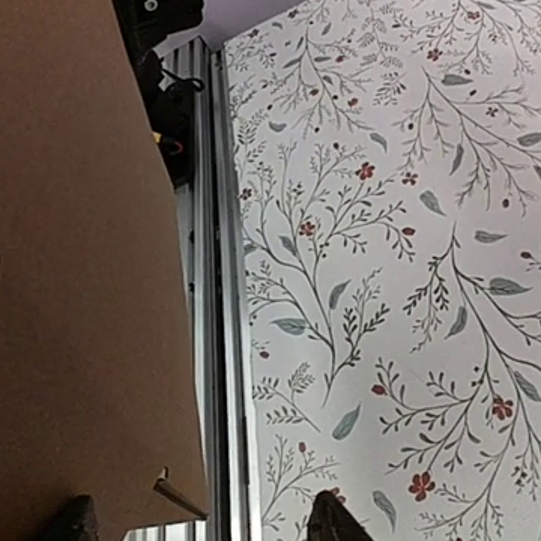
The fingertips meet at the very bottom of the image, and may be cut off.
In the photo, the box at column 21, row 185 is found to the left of the gripper.
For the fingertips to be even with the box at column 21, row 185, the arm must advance 9 mm.
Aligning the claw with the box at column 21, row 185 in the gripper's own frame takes 27 mm left and 65 mm up.
